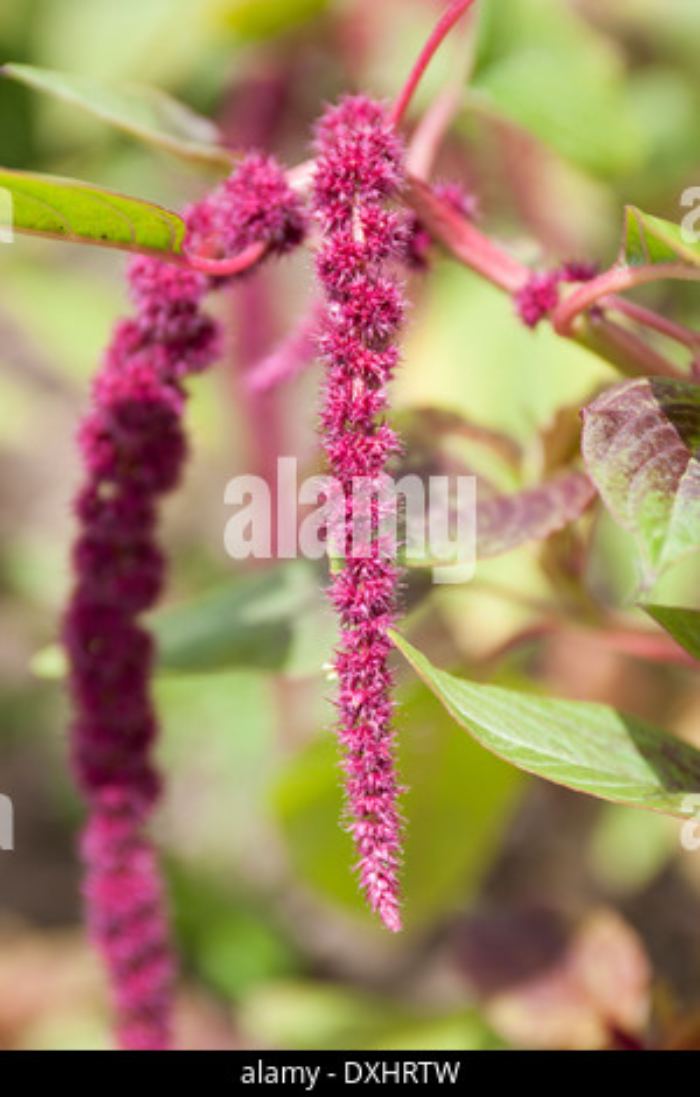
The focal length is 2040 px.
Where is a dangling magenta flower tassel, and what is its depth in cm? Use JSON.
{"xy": [134, 582], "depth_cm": 53.6}
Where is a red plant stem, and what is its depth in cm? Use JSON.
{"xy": [519, 276], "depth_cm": 49.0}
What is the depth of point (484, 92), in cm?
60.7
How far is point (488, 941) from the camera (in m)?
0.65
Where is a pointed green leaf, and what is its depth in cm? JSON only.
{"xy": [248, 626], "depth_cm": 58.5}
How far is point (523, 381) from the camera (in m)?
0.74
